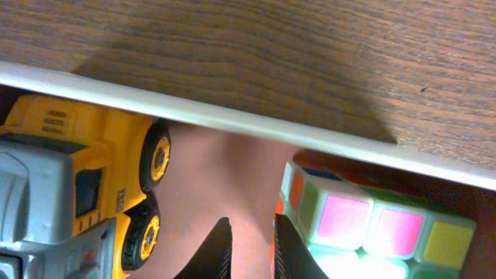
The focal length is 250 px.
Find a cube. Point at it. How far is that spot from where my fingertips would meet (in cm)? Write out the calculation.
Where the fingertips would meet: pixel (245, 230), depth ≈ 9.5 cm
Cube: pixel (398, 215), depth ≈ 8.2 cm
Forward = object depth - fingertip depth = 8.2 - 9.5 = -1.3 cm
Right of the fingertips ≈ 5.1 cm
Down from the fingertips ≈ -0.9 cm
Total distance = sqrt(forward^2 + right^2 + down^2) = sqrt((-1.3)^2 + 5.1^2 + (-0.9)^2) = 5.3 cm
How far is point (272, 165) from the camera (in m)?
0.142
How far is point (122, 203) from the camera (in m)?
0.103
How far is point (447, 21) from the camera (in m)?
0.131
